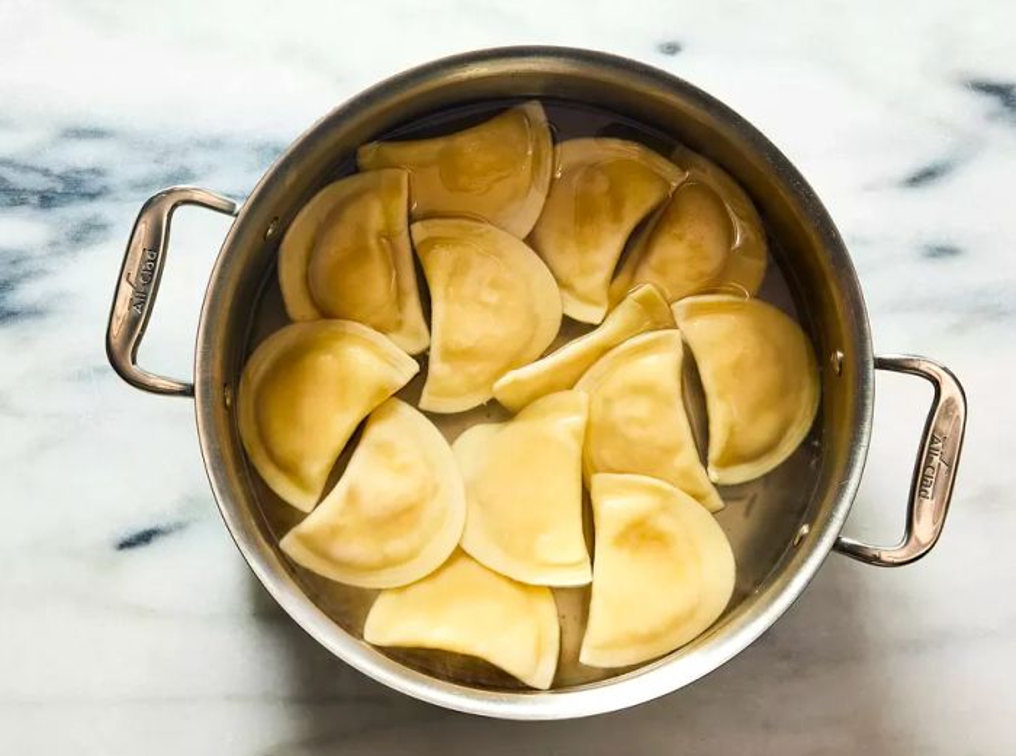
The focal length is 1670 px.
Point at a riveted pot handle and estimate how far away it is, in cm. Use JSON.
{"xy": [925, 467], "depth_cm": 68.7}
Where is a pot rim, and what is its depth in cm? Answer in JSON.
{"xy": [659, 668], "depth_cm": 71.3}
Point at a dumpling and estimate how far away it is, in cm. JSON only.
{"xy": [652, 570], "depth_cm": 74.4}
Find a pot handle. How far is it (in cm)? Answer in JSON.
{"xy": [147, 285], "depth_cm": 68.5}
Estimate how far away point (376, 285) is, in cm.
76.2
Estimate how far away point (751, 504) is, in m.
0.77
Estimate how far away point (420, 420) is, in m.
0.76
